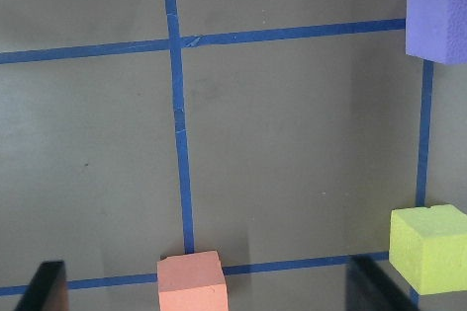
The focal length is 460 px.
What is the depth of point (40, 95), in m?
0.422
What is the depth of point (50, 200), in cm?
44.7
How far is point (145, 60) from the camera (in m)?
0.418
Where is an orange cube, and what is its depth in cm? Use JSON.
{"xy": [192, 285], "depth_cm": 41.5}
